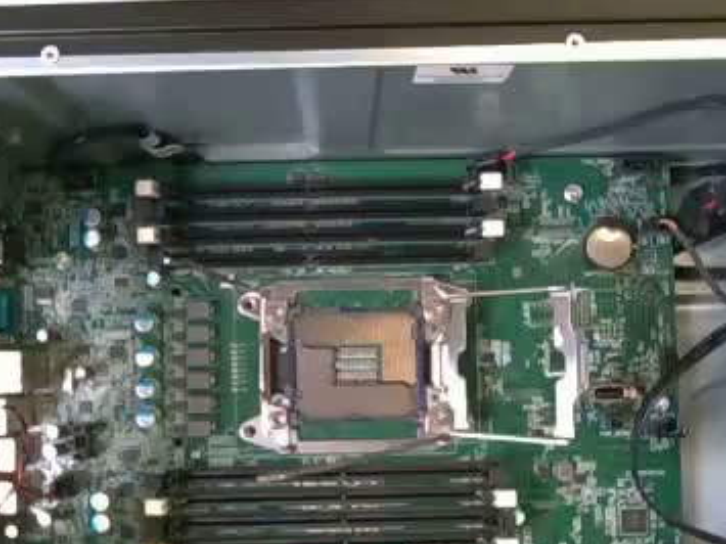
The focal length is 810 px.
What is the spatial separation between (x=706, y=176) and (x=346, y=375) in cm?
18.5

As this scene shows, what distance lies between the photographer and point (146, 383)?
347 mm

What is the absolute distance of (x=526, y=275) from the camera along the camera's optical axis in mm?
361

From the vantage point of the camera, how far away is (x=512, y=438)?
1.049ft

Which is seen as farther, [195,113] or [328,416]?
[328,416]

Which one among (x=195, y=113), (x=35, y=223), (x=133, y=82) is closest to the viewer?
(x=133, y=82)

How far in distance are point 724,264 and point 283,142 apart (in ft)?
0.694

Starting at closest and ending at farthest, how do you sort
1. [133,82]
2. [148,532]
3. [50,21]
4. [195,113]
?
1. [50,21]
2. [133,82]
3. [195,113]
4. [148,532]

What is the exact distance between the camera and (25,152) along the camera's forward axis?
32.3 centimetres

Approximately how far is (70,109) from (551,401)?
0.230m

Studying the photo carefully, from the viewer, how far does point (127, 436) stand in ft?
1.153

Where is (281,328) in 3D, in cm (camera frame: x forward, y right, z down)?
(35.4, -3.6, 2.5)

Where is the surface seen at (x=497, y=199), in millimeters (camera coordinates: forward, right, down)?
(356, 59, -32)

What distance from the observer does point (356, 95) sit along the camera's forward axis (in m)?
0.274

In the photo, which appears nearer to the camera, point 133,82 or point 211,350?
point 133,82

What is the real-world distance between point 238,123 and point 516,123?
106 mm

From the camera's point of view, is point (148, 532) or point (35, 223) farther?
point (35, 223)

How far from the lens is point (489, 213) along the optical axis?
352 millimetres

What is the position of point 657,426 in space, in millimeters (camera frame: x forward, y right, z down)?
(354, 130, 68)

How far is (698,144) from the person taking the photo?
0.334 m

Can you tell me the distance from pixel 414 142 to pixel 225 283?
0.103m

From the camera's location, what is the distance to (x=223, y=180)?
36.2 cm

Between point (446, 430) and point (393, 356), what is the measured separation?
0.130 ft
